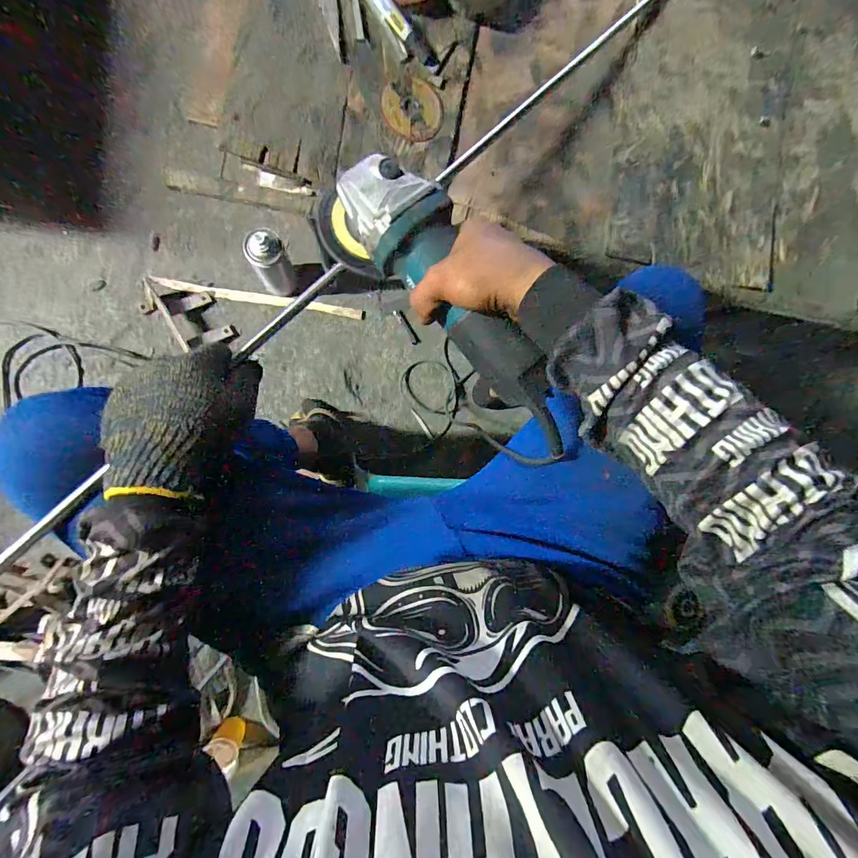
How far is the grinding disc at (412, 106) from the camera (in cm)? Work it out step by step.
Edges: (413, 77), (413, 143)
Real span ≈ 7.5 cm
Apparent span = 143 − 77 = 66 px
Focal length ≈ 430 px
Depth = focal length × real span ÷ apparent span = 430 × 7.5 ÷ 66 = 48.9 cm
